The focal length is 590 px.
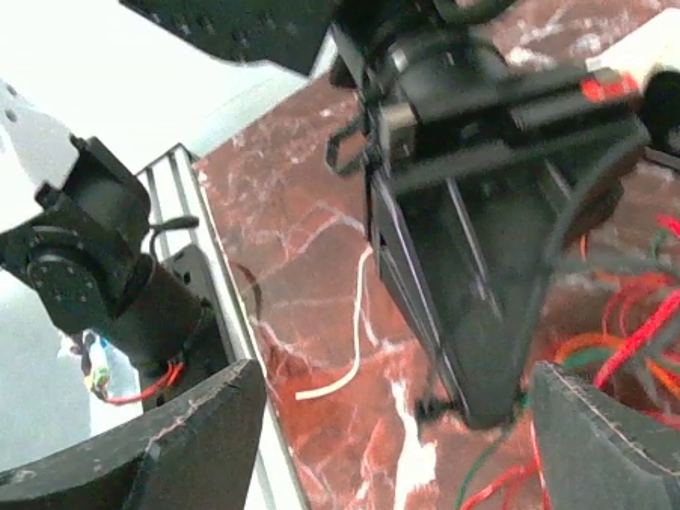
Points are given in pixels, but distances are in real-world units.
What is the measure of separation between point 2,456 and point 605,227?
1.508ft

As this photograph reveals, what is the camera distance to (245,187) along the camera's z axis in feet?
1.803

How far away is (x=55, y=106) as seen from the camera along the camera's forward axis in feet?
2.099

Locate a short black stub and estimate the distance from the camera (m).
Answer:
[428, 406], 0.171 m

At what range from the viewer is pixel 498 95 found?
0.649 feet

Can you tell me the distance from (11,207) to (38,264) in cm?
3.1

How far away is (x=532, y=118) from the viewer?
193mm

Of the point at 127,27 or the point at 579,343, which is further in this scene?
the point at 127,27

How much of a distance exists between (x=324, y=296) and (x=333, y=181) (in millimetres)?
121

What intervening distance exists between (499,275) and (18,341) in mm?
520

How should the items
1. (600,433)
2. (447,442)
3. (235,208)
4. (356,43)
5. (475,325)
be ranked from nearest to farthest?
(600,433)
(475,325)
(356,43)
(447,442)
(235,208)

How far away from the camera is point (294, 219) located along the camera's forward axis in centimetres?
47.7

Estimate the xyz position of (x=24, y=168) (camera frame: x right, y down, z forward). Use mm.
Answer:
(-151, -41, 304)

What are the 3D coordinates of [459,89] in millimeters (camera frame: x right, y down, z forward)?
(43, -58, 212)

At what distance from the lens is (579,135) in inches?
7.86

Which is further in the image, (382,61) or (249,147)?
(249,147)

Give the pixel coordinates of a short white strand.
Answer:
(356,332)

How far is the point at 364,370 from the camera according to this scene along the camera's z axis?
33.9cm

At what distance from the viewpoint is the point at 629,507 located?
7.9cm
